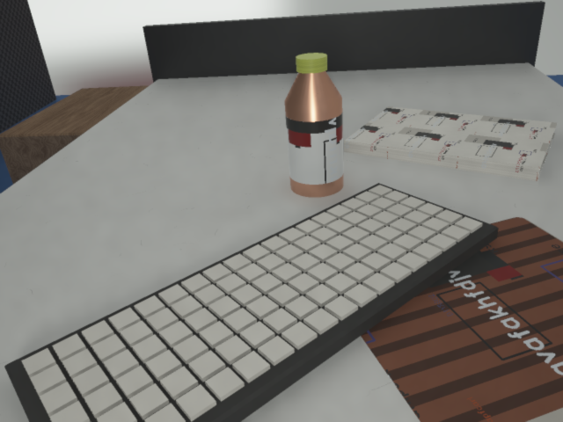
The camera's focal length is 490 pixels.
farther object (the keyboard at pixel <250, 316> | the bottle at pixel <314, 129>) = bottle
true distance the bottle at pixel <314, 129> to the spot at pixel <174, 291> (millimeters) = 213
the spot at pixel <266, 262> distance to camera (millimeters) = 385
camera-to-spot at pixel <126, 340> distance (millimeters) = 320
the spot at pixel <224, 323> z distance from camera (millimeters) = 331
dist the spot at pixel <126, 340> to the spot at pixel <198, 300> (millimeters) = 57
closest to lens, the spot at pixel <3, 396> or the spot at pixel <174, 291> = spot at pixel <3, 396>
